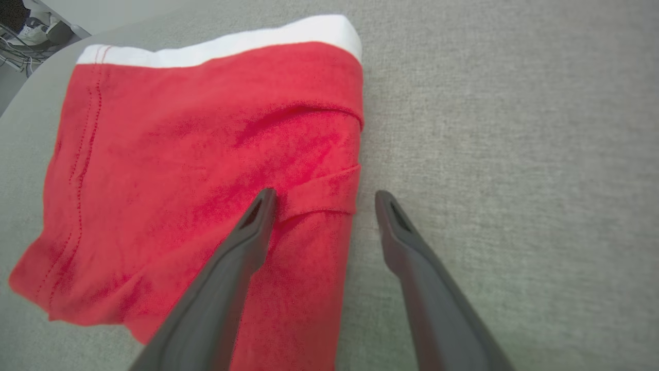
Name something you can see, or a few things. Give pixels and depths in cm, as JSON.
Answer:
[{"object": "red shorts", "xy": [180, 155], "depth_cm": 12.3}]

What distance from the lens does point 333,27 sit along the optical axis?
11.5 cm

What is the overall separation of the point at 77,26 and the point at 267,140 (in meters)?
1.133

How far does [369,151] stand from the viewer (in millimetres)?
133

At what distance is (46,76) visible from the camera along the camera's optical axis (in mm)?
348

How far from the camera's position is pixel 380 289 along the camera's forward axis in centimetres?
10.8

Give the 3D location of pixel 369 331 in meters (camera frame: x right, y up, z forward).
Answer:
(0.018, -0.063, 0.104)

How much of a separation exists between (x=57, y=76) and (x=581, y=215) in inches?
21.40

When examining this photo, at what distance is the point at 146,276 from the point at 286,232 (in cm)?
7.2

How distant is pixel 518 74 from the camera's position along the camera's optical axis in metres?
0.126

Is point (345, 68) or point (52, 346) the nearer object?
point (345, 68)

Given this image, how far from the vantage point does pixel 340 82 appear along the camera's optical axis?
11.1 cm

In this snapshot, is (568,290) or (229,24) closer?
(568,290)

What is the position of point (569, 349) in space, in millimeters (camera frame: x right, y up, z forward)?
(86, -60, 83)

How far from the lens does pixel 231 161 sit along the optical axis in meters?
0.119

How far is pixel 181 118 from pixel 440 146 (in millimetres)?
126

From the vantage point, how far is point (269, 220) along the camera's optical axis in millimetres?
92

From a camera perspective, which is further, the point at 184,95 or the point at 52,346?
the point at 52,346
